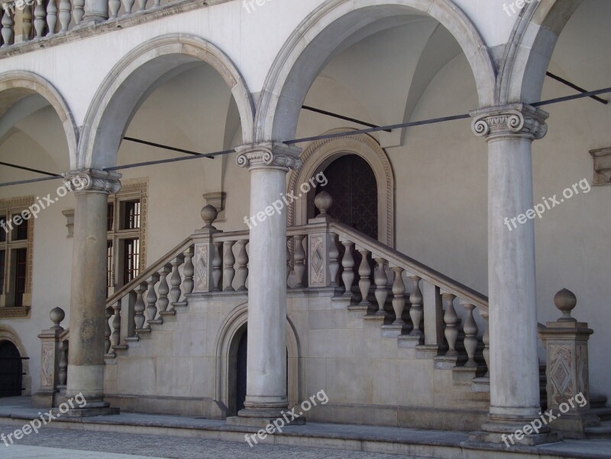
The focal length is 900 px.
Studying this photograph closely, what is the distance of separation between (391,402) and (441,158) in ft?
12.1

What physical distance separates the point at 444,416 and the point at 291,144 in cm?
336

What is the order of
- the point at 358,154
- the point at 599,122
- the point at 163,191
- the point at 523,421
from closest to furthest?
the point at 523,421 < the point at 599,122 < the point at 358,154 < the point at 163,191

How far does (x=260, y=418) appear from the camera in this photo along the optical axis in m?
9.31

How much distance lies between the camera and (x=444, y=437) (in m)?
8.57

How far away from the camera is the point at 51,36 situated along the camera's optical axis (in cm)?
1201

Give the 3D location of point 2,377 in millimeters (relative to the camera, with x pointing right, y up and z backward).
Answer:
(-5620, -2743, -16641)

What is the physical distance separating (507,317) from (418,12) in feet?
10.6

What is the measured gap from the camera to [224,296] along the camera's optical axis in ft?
37.6

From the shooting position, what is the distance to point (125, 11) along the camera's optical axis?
1172 centimetres

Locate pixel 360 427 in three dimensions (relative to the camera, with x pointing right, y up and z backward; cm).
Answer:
(61, -217, -988)

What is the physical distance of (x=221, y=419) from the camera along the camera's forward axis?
36.7 feet

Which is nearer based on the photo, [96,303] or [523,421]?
[523,421]

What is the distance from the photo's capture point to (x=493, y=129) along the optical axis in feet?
26.1

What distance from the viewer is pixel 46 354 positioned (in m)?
13.2

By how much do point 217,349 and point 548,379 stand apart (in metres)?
4.34

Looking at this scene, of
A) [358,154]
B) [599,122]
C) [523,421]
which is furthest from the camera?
[358,154]

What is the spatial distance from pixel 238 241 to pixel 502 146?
14.4ft

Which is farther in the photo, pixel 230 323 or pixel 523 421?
pixel 230 323

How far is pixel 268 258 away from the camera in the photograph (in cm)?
962

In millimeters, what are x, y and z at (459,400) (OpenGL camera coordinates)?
(1622, -1800, -9453)

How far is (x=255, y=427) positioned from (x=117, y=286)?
7.02 m

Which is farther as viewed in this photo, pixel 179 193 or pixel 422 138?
pixel 179 193
